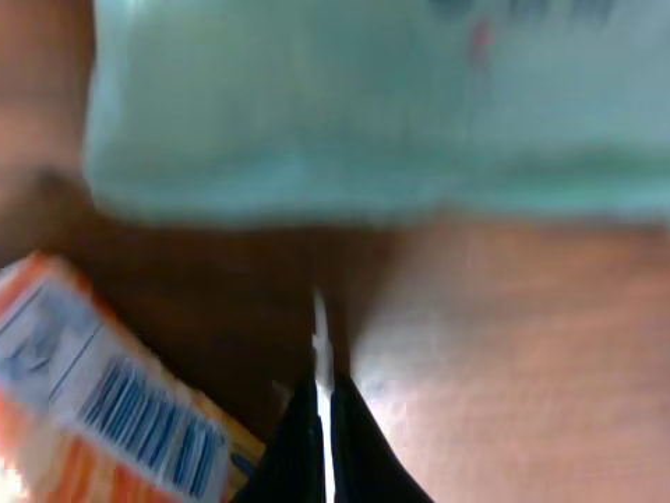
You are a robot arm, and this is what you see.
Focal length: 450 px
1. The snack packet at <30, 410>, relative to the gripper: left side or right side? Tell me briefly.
Measured against the claw, the snack packet at <30, 410> lies left.
